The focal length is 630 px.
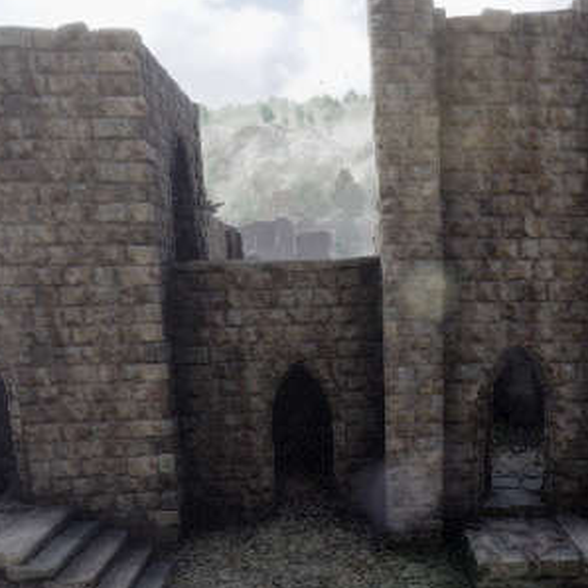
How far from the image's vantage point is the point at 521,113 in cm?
1383

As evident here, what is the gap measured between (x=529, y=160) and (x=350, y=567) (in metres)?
9.93

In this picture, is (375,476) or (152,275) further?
(375,476)

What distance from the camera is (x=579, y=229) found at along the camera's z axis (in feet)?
45.1

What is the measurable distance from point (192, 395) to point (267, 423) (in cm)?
186

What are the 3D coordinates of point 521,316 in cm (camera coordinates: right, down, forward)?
(528, 52, 1393)

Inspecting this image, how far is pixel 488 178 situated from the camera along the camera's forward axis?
13.9 m

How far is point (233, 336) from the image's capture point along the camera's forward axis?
50.5 ft

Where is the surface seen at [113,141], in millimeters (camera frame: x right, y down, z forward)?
(-3472, -2976, 14315)

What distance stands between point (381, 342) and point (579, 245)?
512 cm

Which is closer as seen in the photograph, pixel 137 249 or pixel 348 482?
pixel 137 249

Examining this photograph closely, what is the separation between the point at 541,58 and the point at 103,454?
507 inches

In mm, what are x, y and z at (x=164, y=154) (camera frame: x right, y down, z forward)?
(-2765, -3057, 15874)

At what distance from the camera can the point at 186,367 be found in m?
15.5

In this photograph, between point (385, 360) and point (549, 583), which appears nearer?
point (549, 583)

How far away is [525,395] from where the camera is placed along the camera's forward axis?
22222 mm

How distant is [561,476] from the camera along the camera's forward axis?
1381 cm

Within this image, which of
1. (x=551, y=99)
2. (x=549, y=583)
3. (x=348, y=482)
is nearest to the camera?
(x=549, y=583)

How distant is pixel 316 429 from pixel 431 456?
17.3ft

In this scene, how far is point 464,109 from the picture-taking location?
14.0 m

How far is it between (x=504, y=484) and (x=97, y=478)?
10.1 m

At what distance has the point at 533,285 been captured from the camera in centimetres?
1389

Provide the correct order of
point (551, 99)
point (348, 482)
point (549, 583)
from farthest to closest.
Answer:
point (348, 482)
point (551, 99)
point (549, 583)
